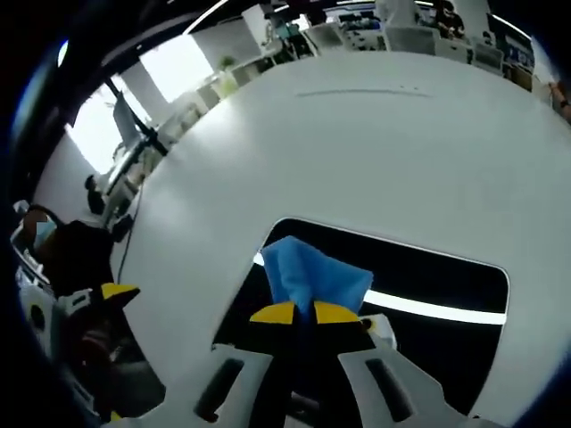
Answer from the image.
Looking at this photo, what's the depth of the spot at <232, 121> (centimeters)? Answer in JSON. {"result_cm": 41.4}
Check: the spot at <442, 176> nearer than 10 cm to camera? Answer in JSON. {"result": false}
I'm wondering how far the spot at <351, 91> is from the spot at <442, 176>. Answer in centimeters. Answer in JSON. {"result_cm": 27.2}
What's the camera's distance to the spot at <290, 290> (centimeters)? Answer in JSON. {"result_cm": 11.3}
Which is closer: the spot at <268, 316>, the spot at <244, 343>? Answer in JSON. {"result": "spot at <244, 343>"}
